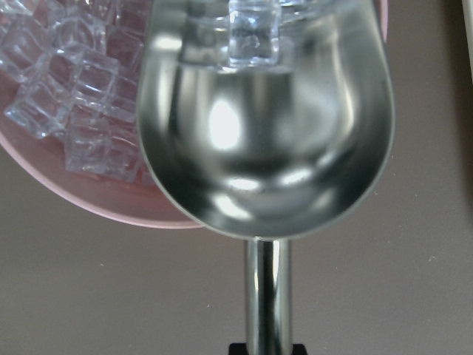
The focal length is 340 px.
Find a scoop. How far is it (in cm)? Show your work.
Location: (264, 146)
Endpoints: (155, 177), (378, 177)
Span in the image = 378 - 155 = 223 px
Real span ≈ 8.4 cm
Distance from the camera = focal length · real span / span in the image = 340 · 8.4 / 223 = 12.8 cm
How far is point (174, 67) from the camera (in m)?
0.139
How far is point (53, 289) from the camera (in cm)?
25.5
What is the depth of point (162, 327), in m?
0.254
